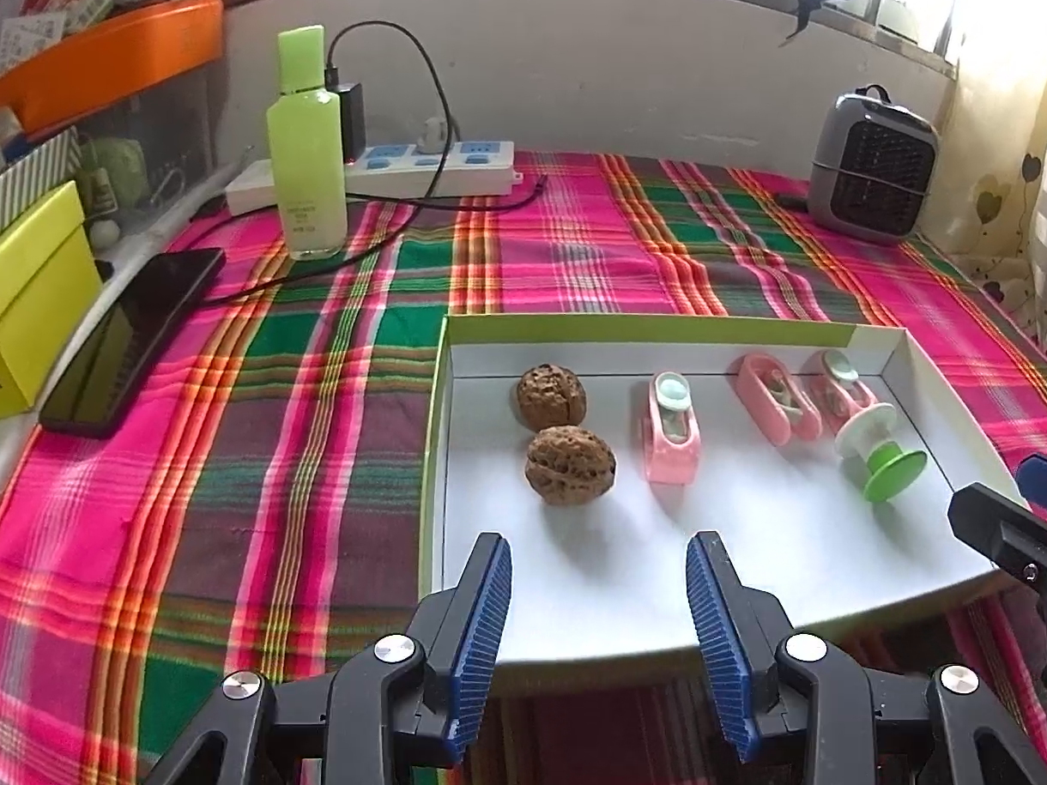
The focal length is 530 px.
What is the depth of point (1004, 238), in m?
0.586
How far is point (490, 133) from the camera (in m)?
0.534
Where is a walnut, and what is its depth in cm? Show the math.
Location: (571, 466)
Opposite edges: (525, 465), (614, 465)
Apparent size = 614 - 525 = 89 px
Actual size ≈ 3.2 cm
Depth = focal length * actual size / apparent size = 530 * 3.2 / 89 = 19.1 cm
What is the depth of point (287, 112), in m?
0.238
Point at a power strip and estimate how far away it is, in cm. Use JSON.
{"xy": [480, 167], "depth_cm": 37.9}
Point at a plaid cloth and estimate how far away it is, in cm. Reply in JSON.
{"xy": [242, 528], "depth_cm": 17.0}
